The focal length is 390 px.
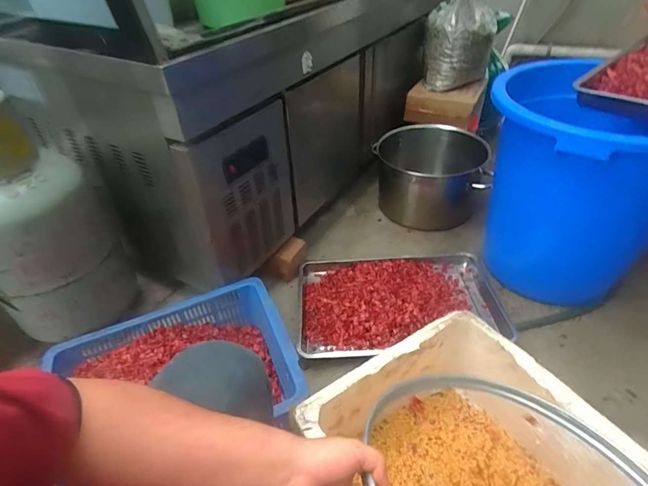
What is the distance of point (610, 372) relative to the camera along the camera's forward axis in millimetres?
1027

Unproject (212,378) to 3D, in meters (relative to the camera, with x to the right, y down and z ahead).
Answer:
(-0.137, 0.165, 0.475)

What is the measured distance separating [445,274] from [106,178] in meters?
1.08

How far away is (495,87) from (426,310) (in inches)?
26.75

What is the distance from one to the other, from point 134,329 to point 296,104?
816 mm

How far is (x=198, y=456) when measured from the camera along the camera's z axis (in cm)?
36.2

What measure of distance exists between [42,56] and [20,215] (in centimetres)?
33.2

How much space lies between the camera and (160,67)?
0.66m

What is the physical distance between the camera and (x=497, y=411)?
0.90 metres

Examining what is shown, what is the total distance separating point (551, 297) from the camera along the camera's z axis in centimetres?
118.9

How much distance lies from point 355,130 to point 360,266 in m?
0.61

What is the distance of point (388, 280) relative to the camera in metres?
1.22

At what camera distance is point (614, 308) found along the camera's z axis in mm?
1175

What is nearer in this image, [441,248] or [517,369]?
[517,369]

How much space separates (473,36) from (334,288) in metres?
1.20

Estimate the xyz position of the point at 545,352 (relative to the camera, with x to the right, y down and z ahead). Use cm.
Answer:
(60.9, 30.1, 107.0)

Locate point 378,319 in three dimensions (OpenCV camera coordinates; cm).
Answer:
(15.4, 21.9, 111.1)

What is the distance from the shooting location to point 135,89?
2.335 ft

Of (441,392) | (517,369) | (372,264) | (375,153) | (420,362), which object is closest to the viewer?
(517,369)

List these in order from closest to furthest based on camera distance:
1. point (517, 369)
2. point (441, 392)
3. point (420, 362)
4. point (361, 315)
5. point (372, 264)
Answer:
point (517, 369) → point (420, 362) → point (441, 392) → point (361, 315) → point (372, 264)

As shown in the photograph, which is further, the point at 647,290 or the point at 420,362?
the point at 647,290

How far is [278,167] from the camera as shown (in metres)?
1.07

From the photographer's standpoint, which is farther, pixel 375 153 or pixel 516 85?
pixel 375 153
